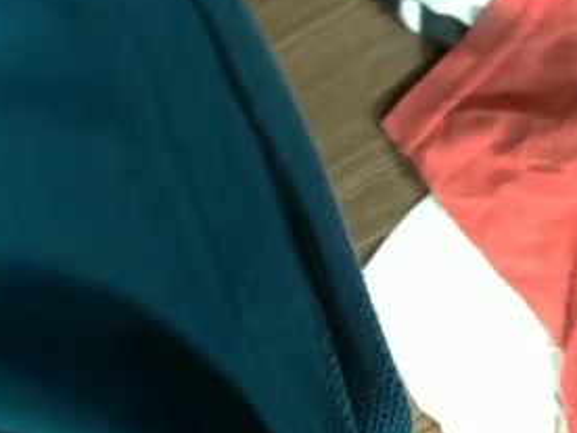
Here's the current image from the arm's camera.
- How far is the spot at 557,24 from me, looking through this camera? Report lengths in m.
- 0.185 metres
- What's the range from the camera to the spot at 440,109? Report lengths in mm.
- 218 millimetres
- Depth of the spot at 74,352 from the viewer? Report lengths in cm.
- 19.7 centimetres
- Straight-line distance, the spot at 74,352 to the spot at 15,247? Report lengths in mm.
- 33 millimetres
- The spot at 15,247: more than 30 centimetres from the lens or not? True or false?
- false
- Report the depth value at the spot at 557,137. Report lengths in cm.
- 20.3 centimetres
